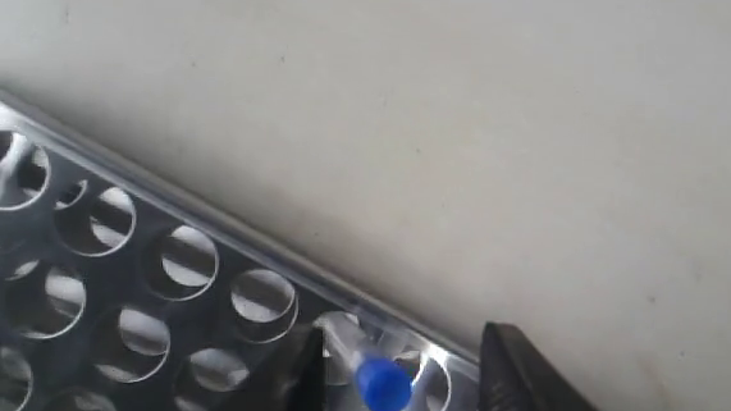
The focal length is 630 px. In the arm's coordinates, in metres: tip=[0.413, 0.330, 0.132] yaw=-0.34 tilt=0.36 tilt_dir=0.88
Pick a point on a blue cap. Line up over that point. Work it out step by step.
Blue cap: at (385, 387)
Spot straight below the gripper: (371, 304)
Gap right in the image ≈ 0.000 m
Gap up in the image ≈ -0.013 m
Image right, in the arm's axes = (cos(yaw), sin(yaw)) = (cos(-0.34), sin(-0.34)) = (0.943, -0.333)
Image up, in the arm's axes = (-sin(yaw), cos(yaw)) = (0.333, 0.943)
Move = gap right × image right + gap up × image up = 0.000 × (0.943, -0.333) + (-0.013) × (0.333, 0.943) = (-0.004, -0.012) m
New position = tip + move = (0.413, 0.330) + (-0.004, -0.012) = (0.409, 0.318) m
Distance to move = √((-0.004)² + (-0.012)²) = 0.013 m
Lined up before moving (within 0.02 m)? 0.013 < 0.02, so yes
